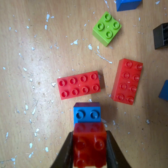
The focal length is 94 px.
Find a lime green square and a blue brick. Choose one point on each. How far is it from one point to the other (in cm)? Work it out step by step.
Lime green square: pixel (106, 28), depth ~ 13.8 cm
Blue brick: pixel (87, 114), depth ~ 9.9 cm
Gap in the image plane ~ 11.0 cm
Depth gap = 13.8 - 9.9 = 3.9 cm
Total distance = sqrt(gap in the image plane**2 + depth gap**2) = sqrt(11.0**2 + 3.9**2) = 11.7 cm
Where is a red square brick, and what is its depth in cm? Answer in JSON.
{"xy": [89, 145], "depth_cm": 7.8}
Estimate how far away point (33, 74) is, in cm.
16.0
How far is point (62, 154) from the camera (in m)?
0.069
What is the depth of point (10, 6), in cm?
15.2
